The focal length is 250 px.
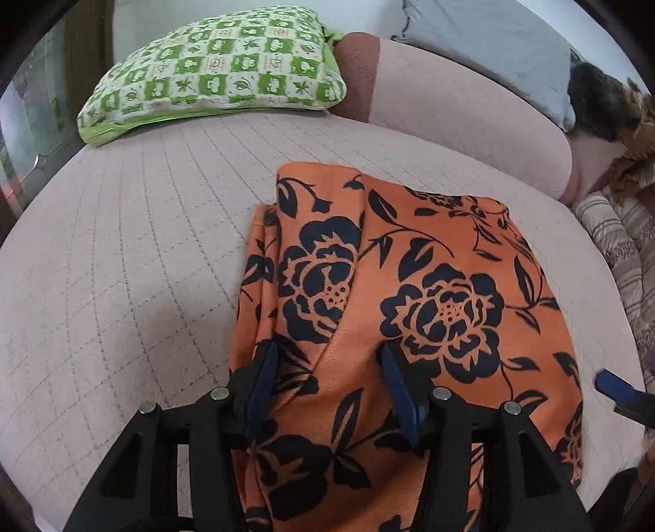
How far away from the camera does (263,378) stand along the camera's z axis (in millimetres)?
78

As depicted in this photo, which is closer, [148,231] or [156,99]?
[148,231]

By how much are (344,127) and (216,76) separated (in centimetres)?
25.5

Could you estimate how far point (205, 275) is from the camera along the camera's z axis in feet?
0.523

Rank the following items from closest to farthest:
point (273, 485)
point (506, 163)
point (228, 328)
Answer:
point (273, 485)
point (228, 328)
point (506, 163)

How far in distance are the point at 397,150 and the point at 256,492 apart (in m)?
0.443

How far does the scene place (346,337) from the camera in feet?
0.312

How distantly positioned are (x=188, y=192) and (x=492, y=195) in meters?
0.425

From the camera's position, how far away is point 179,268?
161 millimetres

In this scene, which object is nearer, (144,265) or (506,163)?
(144,265)

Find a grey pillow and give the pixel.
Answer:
(491, 53)

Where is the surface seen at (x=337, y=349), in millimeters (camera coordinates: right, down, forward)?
(4, 26, 93)

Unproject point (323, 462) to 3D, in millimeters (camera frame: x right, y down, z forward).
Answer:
(-1, 67, 76)

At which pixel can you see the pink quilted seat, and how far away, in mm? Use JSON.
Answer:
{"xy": [143, 245], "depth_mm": 171}

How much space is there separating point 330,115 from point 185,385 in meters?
0.513

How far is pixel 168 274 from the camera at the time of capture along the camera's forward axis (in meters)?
0.156

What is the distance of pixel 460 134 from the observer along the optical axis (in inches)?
15.84

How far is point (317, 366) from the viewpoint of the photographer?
0.090m

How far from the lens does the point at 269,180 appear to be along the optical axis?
248mm
